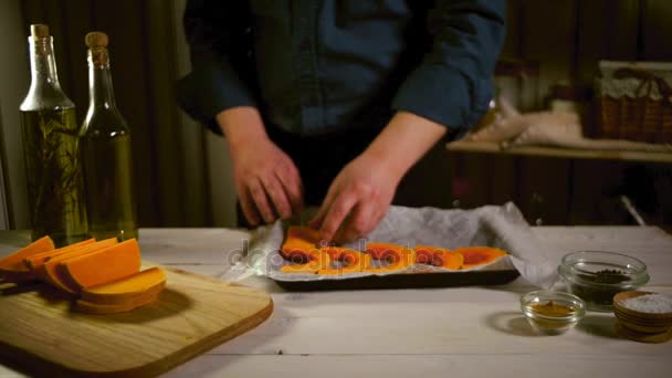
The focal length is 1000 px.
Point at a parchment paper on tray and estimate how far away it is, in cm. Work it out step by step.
Location: (426, 233)
Opposite edges: (249, 251), (536, 238)
Size in pixels = √((536 - 249)² + (251 - 238)²) = 287 px
True size ≈ 43.2 cm
Distance = focal length × true size / size in pixels = 1000 × 43.2 / 287 = 150.5 cm
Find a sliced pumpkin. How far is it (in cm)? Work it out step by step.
Location: (115, 306)
Opposite edges: (75, 310), (157, 298)
Size in pixels = √((157 - 75)² + (310 - 298)²) = 83 px
True size ≈ 10.0 cm
Distance = focal length × true size / size in pixels = 1000 × 10.0 / 83 = 120.5 cm
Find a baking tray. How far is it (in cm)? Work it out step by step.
Location: (407, 281)
Opposite edges: (272, 279), (520, 274)
Size in pixels = √((520 - 272)² + (279 - 274)²) = 248 px
True size ≈ 32.4 cm
Distance = focal length × true size / size in pixels = 1000 × 32.4 / 248 = 130.6 cm
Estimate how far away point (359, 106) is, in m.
1.683
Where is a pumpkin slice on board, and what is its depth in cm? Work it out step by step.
Location: (126, 287)
Opposite edges: (82, 300), (165, 277)
Size in pixels = √((165 - 82)² + (300 - 277)²) = 86 px
True size ≈ 10.5 cm
Distance = focal length × true size / size in pixels = 1000 × 10.5 / 86 = 122.1 cm
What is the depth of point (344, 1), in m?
1.628
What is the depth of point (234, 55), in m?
1.817
